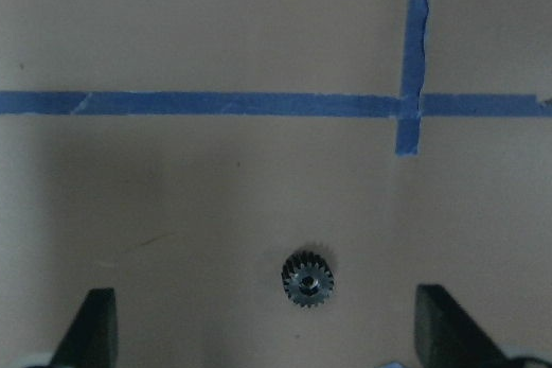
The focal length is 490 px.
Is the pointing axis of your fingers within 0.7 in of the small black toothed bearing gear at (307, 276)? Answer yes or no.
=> No.
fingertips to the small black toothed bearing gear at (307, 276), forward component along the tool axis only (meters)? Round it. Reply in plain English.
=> The along-axis distance from the fingertips to the small black toothed bearing gear at (307, 276) works out to 0.05 m.
